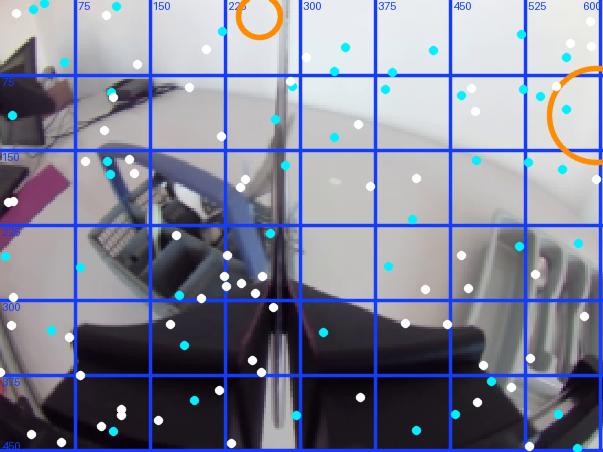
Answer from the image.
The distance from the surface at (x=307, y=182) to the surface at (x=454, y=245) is 28.4 centimetres.
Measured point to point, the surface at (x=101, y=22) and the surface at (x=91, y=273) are 132.3 centimetres apart.
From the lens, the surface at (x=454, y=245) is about 41.6 centimetres away.
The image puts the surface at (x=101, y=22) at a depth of 86.3 centimetres.
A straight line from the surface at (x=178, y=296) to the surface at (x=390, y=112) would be 63.1 centimetres long.
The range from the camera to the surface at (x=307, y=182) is 52.5 centimetres.
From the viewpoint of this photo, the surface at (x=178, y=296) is 24.7 centimetres away.
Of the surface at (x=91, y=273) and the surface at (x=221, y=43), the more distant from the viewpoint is the surface at (x=221, y=43).
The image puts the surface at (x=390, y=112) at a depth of 65.0 centimetres.
